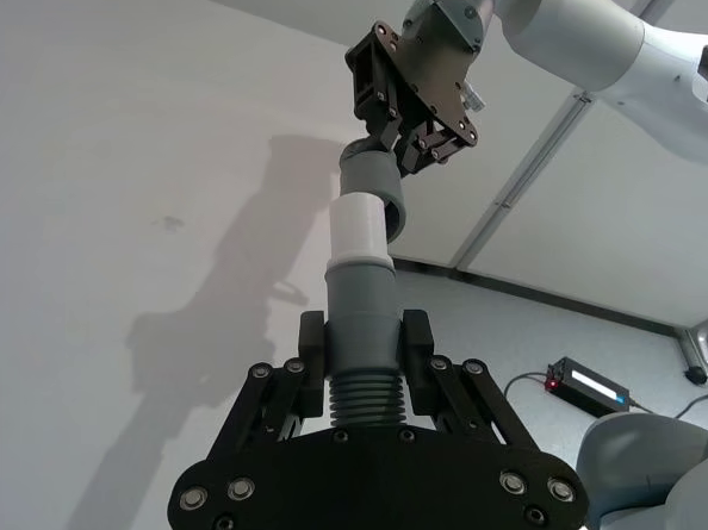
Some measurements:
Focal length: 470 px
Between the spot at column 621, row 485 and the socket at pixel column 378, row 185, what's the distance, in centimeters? Close to 36.1 centimeters.
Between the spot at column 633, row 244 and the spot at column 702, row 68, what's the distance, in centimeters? Close to 83.1 centimeters.
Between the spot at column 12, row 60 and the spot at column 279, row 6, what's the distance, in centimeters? Close to 48.6 centimeters.
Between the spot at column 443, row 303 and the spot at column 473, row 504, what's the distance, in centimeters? Close to 108.0 centimeters.
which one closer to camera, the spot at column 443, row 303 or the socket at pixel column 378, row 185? Going with the socket at pixel column 378, row 185.
